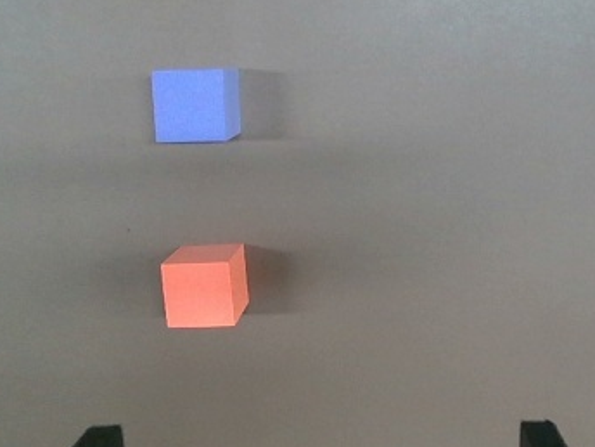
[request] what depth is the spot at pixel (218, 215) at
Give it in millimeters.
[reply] That's 655 mm.
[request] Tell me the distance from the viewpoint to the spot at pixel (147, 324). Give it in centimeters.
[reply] The spot at pixel (147, 324) sits about 69.6 cm away.
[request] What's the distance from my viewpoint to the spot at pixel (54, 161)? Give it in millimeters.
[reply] Around 665 mm.
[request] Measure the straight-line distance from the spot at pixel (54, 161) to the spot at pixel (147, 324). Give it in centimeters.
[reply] They're about 18.3 cm apart.
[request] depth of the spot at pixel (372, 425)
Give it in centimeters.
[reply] I'd say 69.0 cm.
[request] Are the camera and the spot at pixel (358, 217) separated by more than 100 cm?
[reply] No.
